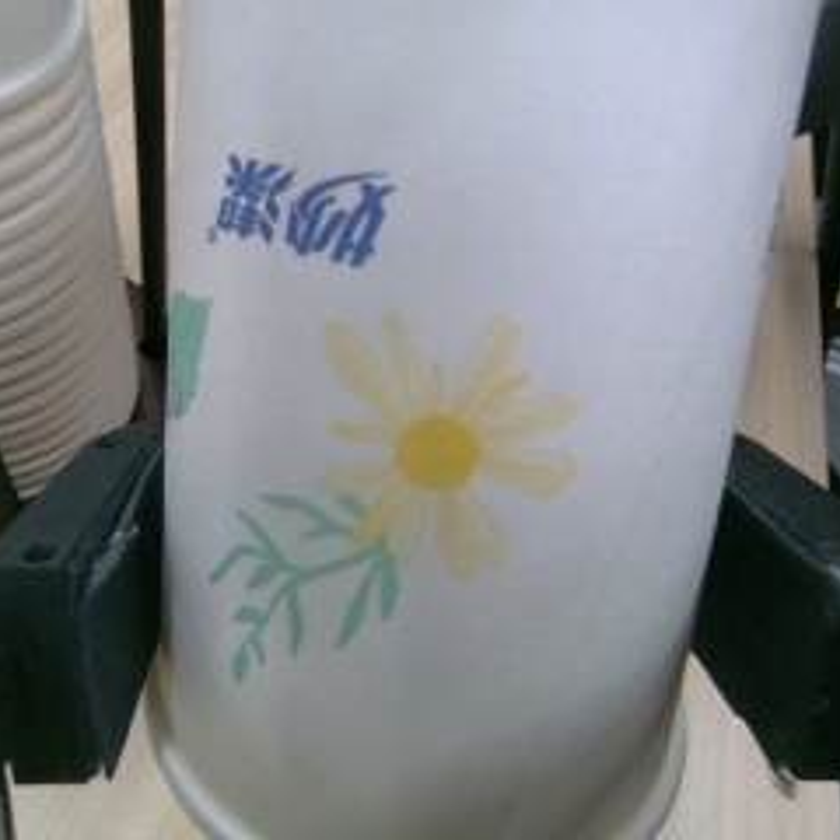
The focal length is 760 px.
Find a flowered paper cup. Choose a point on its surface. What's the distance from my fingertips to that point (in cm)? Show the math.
Where the fingertips would meet: at (404, 470), depth ≈ 11.4 cm
Flowered paper cup: at (439, 435), depth ≈ 5.2 cm
Forward = object depth - fingertip depth = 5.2 - 11.4 = -6.2 cm
Right of the fingertips ≈ -0.3 cm
Down from the fingertips ≈ -0.6 cm
Distance = √(forward² + right² + down²) = √((-6.2)² + (-0.3)² + (-0.6)²) = 6.2 cm
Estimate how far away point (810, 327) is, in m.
0.288
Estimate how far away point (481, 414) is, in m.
0.052
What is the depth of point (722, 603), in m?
0.072
